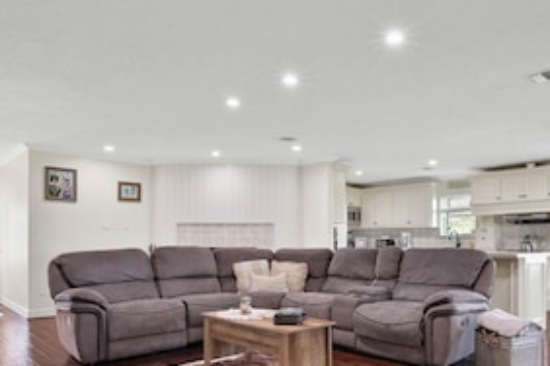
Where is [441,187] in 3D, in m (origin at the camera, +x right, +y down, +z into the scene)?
(3.34, 0.13, 9.15)

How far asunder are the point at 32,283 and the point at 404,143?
5.37m

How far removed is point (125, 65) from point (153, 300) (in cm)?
217

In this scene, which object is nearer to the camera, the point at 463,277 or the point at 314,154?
the point at 463,277

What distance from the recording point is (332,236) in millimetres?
7718

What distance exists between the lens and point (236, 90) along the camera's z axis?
434 centimetres

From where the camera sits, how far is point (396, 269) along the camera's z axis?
16.2ft

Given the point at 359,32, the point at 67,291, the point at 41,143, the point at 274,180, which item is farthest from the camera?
the point at 274,180

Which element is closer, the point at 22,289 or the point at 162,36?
the point at 162,36

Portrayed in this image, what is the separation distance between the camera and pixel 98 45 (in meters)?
3.52

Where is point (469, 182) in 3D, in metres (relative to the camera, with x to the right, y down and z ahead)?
(3.72, 0.01, 8.74)

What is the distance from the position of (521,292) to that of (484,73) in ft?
8.53

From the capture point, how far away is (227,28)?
3133 mm

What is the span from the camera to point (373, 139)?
600cm

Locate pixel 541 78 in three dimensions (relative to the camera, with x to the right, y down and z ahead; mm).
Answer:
(2113, -805, 3664)

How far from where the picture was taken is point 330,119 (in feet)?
16.9

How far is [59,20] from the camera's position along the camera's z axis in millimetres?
3167

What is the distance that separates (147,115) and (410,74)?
110 inches

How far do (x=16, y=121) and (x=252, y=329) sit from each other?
3.84 metres

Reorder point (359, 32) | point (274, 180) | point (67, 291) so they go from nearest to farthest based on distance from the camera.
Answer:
1. point (359, 32)
2. point (67, 291)
3. point (274, 180)

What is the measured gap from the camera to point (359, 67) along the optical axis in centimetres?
364

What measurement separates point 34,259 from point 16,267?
2.41 ft

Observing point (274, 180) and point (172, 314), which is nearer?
point (172, 314)
